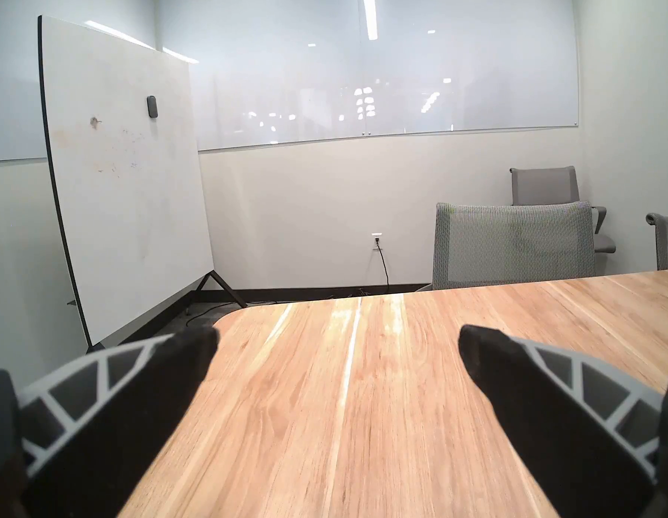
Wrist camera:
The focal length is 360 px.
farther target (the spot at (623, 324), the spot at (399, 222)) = the spot at (399, 222)
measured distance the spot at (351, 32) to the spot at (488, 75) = 0.97 metres
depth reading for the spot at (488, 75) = 2.23 metres
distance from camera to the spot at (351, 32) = 2.28 metres
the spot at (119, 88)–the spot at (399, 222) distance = 1.90 metres
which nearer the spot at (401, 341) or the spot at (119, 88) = the spot at (401, 341)
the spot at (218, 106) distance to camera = 2.53 metres
